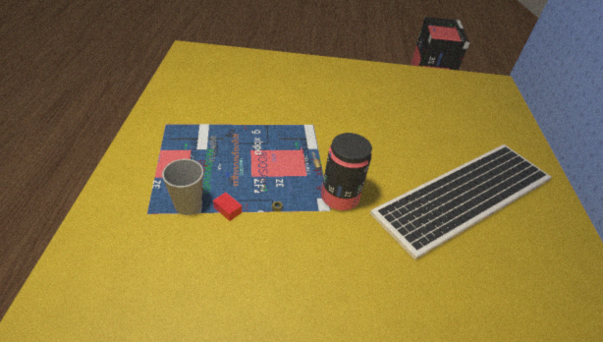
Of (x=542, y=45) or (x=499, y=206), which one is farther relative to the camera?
(x=542, y=45)

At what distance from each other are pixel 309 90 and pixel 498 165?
517 millimetres

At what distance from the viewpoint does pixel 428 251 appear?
2.569ft

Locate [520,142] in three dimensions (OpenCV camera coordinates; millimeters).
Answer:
(556, -70, 1066)

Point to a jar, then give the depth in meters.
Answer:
[346,171], 0.761 meters

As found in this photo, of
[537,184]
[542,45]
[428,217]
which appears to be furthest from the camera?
[542,45]

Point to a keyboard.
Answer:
(458, 199)

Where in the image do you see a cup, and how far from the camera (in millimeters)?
(185, 176), 800 millimeters

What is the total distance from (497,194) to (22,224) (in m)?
1.743

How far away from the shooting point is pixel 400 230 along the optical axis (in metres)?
0.799

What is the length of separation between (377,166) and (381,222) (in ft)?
0.572

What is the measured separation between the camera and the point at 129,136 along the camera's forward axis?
951 millimetres

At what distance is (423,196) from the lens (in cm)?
87.7

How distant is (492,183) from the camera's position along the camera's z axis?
0.921 metres

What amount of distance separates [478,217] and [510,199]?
10.4 cm

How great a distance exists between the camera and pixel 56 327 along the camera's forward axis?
0.615 meters

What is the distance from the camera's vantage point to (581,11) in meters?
1.012

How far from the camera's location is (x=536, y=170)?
96.6 centimetres

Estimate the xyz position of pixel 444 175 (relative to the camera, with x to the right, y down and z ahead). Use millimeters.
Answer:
(319, 11, 930)

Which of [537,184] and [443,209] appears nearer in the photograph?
[443,209]

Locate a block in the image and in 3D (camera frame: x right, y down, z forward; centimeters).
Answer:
(227, 206), at (-14.6, 7.1, 79.3)
